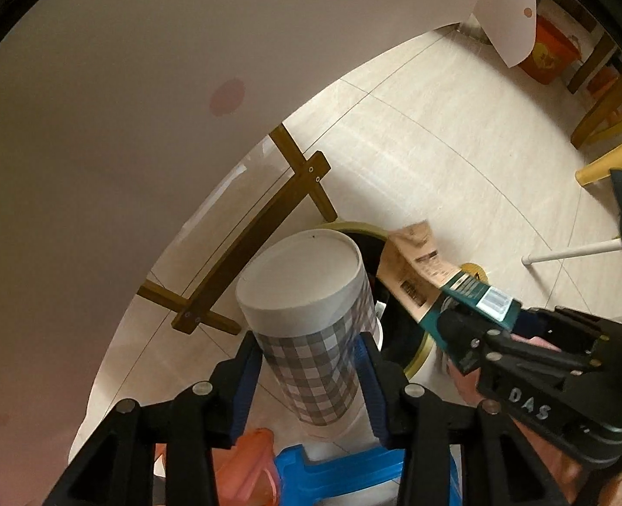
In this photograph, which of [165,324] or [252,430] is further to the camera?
[165,324]

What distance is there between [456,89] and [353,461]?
3.408 feet

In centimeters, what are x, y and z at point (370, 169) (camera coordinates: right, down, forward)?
(14.4, -20.4, 61.4)

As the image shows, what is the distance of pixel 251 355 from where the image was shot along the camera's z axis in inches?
3.68

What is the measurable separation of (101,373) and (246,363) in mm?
857

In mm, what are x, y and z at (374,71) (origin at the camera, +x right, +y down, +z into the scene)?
(201, -573, 682)

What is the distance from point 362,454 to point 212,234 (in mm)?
597

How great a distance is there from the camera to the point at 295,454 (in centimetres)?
46.2

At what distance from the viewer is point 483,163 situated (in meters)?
0.598

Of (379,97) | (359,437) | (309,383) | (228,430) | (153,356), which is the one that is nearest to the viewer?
(228,430)

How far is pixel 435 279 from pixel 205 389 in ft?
0.439

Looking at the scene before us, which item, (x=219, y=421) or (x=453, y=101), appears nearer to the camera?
(x=219, y=421)

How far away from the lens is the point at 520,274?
53.5cm

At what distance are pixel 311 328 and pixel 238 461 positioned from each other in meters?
0.497

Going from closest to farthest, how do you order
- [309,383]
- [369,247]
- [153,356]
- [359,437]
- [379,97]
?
[309,383] < [369,247] < [359,437] < [153,356] < [379,97]

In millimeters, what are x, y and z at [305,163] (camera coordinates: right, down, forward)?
(-9, -159, 455)

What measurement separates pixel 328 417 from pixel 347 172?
58.0 centimetres

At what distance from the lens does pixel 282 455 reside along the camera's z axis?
18.63 inches

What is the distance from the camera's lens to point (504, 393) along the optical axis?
0.224 ft

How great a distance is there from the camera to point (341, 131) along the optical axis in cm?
64.2

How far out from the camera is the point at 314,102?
66.9 cm

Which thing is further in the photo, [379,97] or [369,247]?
[379,97]

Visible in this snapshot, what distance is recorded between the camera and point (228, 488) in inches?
11.99
